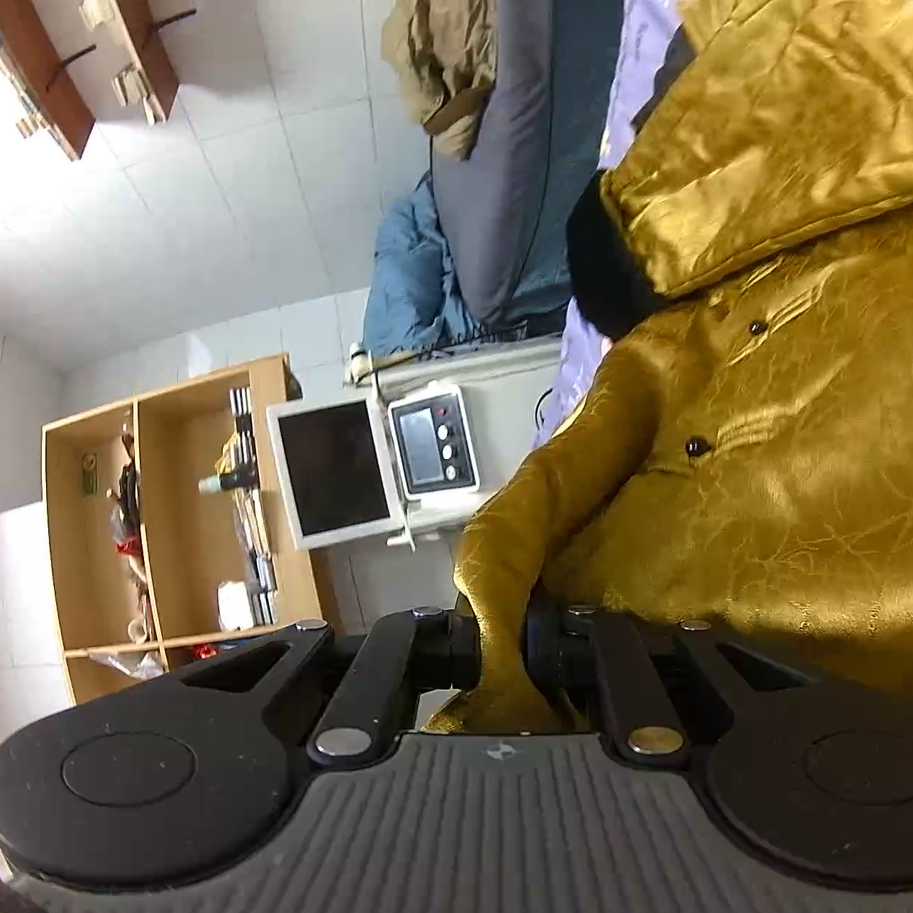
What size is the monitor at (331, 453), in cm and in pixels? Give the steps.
Physical size ≈ 34.2 cm
Edges: (321, 401), (350, 540)
Apparent size = √((350 - 321)² + (540 - 401)²) = 142 px
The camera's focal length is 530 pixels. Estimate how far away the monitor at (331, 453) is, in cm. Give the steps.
Depth = focal length · physical size / apparent size = 530 · 34.2 / 142 = 127.6 cm
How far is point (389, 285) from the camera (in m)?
1.665
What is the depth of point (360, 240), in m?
2.131
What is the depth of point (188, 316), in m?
2.231
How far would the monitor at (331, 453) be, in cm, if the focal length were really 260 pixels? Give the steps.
Depth = focal length · physical size / apparent size = 260 · 34.2 / 142 = 62.6 cm
